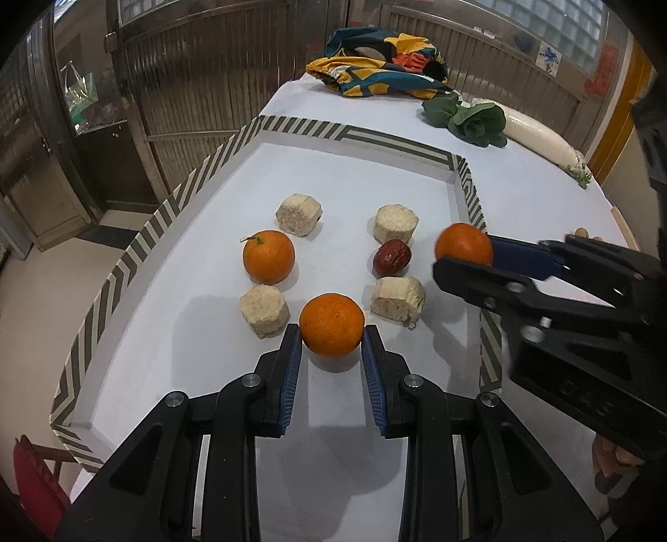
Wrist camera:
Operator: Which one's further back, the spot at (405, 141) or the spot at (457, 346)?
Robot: spot at (405, 141)
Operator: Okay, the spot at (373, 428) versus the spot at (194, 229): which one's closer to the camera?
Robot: spot at (373, 428)
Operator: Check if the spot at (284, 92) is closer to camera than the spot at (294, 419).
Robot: No
